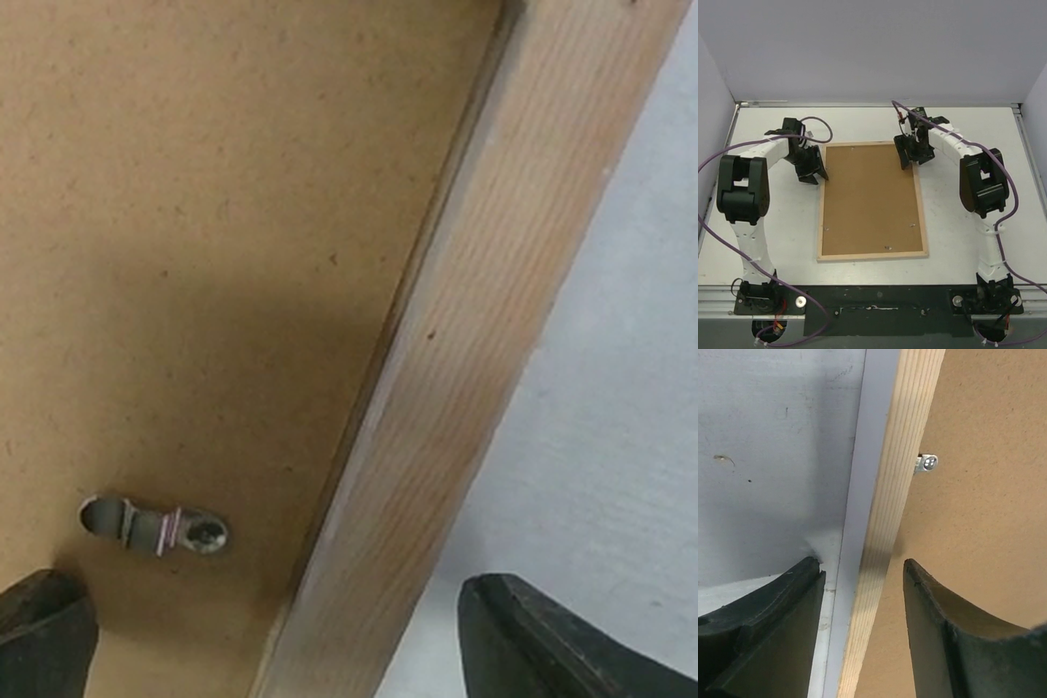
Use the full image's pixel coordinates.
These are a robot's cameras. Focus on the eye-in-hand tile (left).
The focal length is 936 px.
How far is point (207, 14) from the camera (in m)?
0.115
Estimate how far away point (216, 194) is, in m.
0.125
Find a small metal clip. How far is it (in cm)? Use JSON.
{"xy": [156, 527], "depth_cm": 14.7}
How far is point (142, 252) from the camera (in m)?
0.130
